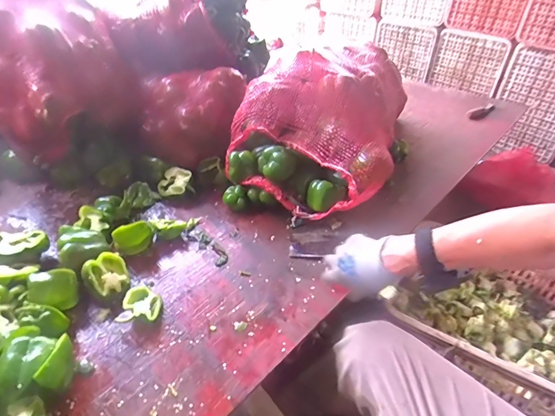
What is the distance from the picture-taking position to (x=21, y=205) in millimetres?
918

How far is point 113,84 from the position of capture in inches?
35.39

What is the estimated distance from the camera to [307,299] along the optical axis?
72.5 centimetres

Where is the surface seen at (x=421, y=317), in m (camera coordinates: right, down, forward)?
(0.351, 0.269, 0.918)

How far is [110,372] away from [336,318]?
0.687 m

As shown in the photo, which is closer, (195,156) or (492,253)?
(492,253)

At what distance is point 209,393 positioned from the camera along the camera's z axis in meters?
0.561

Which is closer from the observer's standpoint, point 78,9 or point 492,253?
point 492,253

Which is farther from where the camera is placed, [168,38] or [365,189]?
[168,38]

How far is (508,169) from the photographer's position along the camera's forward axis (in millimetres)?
1726

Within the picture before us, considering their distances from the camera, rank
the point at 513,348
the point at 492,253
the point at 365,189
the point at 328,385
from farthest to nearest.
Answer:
the point at 513,348, the point at 365,189, the point at 328,385, the point at 492,253

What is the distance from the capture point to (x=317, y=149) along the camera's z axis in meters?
0.897

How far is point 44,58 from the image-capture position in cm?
80.4

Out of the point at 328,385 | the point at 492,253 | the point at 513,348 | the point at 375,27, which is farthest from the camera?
the point at 375,27

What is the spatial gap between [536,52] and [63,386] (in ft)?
2.490

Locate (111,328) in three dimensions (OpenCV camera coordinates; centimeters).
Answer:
(-29.7, 21.5, 64.2)

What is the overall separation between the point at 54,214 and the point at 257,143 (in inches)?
21.82

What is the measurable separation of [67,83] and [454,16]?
1780 mm

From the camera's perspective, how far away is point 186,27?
1.023 metres

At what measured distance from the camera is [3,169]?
3.306ft

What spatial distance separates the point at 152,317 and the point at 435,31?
6.319 feet

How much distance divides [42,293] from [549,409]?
39.11 inches

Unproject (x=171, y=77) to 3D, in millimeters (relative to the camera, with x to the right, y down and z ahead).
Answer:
(-299, -364, 1014)
